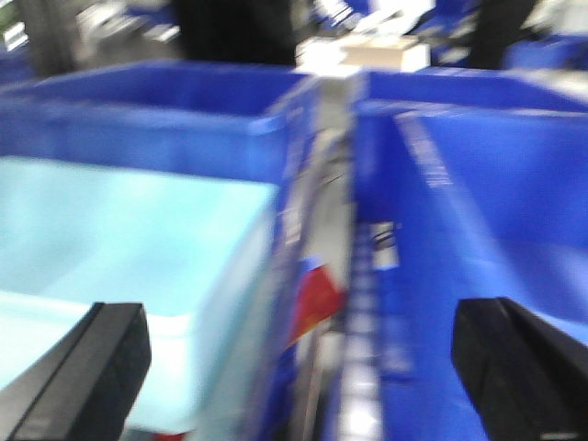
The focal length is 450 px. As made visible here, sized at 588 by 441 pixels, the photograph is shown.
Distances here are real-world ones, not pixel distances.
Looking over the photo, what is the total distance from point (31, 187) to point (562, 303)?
1.920ft

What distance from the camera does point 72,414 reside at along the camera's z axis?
78 mm

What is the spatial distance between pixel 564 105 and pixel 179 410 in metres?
0.707

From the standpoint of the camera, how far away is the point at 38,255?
477mm

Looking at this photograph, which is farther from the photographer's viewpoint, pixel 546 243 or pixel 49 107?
pixel 546 243

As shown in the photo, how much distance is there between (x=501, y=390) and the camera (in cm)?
9.2

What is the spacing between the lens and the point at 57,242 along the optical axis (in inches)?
19.10

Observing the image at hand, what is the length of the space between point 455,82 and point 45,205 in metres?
0.795

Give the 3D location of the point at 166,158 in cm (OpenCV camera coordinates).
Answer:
(-13.5, -5.0, 48.6)

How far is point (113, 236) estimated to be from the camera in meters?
0.488

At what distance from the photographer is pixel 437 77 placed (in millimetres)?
947

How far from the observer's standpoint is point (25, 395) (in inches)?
3.19

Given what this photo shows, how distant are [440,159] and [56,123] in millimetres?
454

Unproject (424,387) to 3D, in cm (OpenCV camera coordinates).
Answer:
(10.0, 14.0, 35.2)

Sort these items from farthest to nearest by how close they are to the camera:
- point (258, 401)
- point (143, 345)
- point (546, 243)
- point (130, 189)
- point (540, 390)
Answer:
point (546, 243) → point (130, 189) → point (258, 401) → point (143, 345) → point (540, 390)

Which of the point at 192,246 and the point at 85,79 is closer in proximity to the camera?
the point at 192,246

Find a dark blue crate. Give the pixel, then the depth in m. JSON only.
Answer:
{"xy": [478, 211], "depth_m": 0.615}

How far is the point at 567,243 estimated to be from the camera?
1.980 ft
